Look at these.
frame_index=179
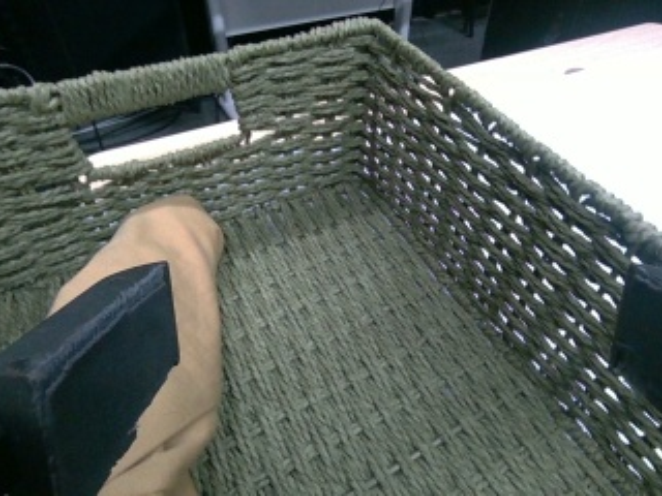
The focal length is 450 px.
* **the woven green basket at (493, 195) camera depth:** 209 mm
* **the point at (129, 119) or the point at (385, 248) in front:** the point at (385, 248)
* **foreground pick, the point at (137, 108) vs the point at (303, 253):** the point at (137, 108)
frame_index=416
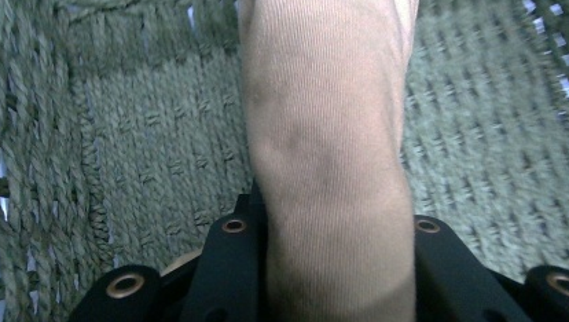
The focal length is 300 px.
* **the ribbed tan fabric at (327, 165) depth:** 59 mm
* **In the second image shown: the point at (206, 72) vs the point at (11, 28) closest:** the point at (11, 28)
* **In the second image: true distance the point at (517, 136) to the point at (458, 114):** 35 mm
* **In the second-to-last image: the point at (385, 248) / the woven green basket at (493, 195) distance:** 96 mm
